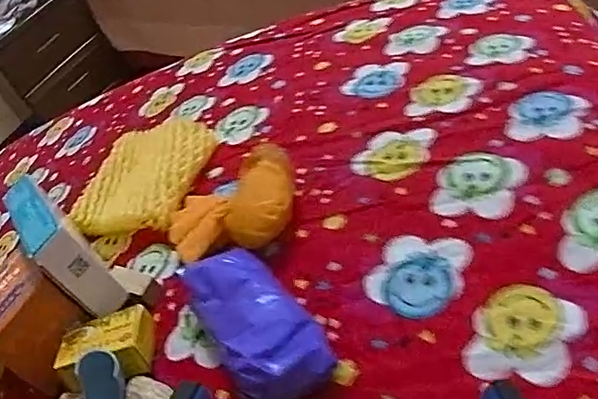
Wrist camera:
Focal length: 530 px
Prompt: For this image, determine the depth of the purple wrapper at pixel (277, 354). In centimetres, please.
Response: It's 17 cm away.

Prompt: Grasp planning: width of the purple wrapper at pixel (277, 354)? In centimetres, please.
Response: 3 cm wide.

